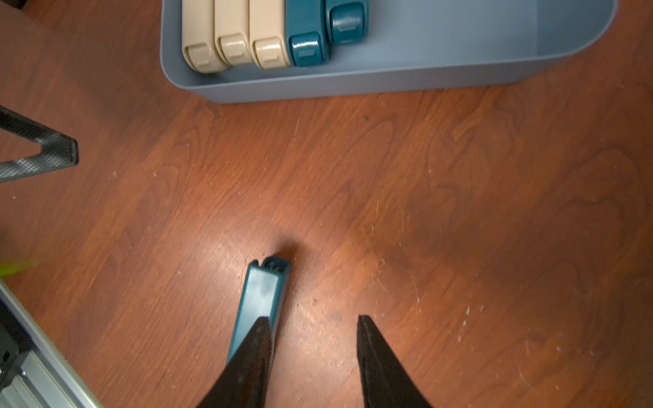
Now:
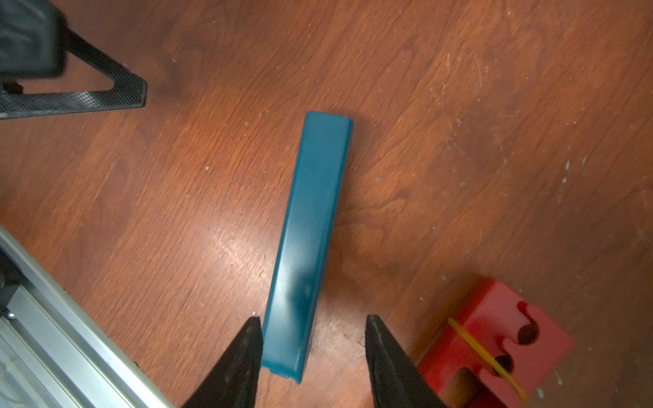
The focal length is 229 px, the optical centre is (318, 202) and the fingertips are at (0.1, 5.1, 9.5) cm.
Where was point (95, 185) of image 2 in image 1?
[90, 274]
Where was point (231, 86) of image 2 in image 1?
[201, 203]
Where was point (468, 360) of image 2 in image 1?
out of view
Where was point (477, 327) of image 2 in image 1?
out of view
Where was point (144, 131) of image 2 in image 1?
[130, 233]
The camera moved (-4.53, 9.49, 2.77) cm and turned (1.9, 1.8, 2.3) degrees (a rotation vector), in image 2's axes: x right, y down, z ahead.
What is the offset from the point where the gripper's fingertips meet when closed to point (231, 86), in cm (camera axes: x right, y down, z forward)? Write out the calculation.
In image 1: (201, 203)
Lens distortion: small
With the camera's turn undone = (201, 203) rotated by (-1.9, -1.8, -2.3) degrees = (192, 216)
Shift in y = 216 - 86 = 130 px
Pixels from centre = 216 - 202 = 14 px
Depth = (focal length * move down - pixels from centre * move ahead) / shift = (229 * 9.49 - 14 * 2.77) / 130 = (2173.21 - 38.78) / 130 = 2134.43 / 130 = 16.4 cm
Right of the camera: about -6.2 cm
Down from the camera: about -7.7 cm
Offset = (right, down, depth) - fingertips = (-6.2, -7.7, 16.4) - (0.1, 5.1, 9.5) = (-6.3, -12.8, 6.9) cm
Would the fingertips close on that exact spot? no
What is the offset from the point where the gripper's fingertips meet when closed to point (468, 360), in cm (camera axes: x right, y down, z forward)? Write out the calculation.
In image 1: out of view, so can't triangulate
Depth by eye: about 12.1 cm
Right of the camera: about 8.0 cm
Down from the camera: about 7.8 cm
Offset = (right, down, depth) - fingertips = (8.0, 7.8, 12.1) - (0.1, 5.1, 9.5) = (7.9, 2.7, 2.6) cm
Would the fingertips close on that exact spot? no
